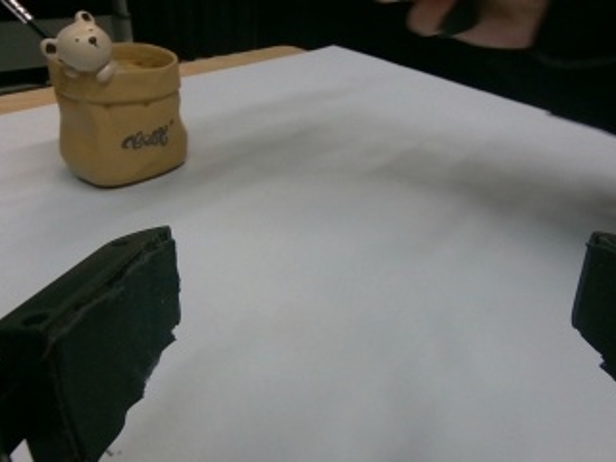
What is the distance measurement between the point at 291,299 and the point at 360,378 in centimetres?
5.8

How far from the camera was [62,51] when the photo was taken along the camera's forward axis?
0.782 ft

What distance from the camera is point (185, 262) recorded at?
0.243 metres

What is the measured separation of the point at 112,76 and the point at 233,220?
0.112 m

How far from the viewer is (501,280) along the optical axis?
9.95 inches

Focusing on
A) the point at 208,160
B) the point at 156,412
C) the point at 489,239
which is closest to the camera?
the point at 156,412

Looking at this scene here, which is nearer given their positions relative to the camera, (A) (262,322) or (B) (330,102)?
(A) (262,322)

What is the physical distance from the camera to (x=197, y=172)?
325mm

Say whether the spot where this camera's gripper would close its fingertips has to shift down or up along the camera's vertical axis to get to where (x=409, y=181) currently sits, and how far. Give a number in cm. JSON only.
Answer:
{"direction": "up", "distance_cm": 4.8}

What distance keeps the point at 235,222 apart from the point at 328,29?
0.659 meters

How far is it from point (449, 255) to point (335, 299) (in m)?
0.089

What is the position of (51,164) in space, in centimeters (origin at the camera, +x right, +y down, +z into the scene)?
(-18.7, -4.8, 31.7)

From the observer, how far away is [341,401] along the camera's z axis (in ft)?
0.592

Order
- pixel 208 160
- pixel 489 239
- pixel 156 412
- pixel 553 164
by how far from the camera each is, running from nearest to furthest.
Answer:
pixel 156 412, pixel 489 239, pixel 208 160, pixel 553 164

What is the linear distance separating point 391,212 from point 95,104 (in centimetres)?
20.5

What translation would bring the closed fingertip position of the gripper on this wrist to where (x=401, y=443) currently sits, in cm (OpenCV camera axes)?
(2.0, 7.9, 5.4)

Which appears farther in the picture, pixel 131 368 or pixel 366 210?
pixel 366 210

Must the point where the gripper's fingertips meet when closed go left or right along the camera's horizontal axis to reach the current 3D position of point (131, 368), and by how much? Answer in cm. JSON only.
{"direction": "left", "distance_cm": 4.9}

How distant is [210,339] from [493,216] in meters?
0.227

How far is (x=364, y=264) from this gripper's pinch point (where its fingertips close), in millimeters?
144

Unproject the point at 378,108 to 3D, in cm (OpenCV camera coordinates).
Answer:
(8.0, -13.8, 46.7)

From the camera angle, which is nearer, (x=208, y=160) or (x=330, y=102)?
(x=208, y=160)

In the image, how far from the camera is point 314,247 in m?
0.264

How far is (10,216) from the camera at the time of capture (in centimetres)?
26.4

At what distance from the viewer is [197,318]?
212 mm

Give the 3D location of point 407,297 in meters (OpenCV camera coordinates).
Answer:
(0.056, 0.038, 0.234)

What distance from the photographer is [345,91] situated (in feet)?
1.649
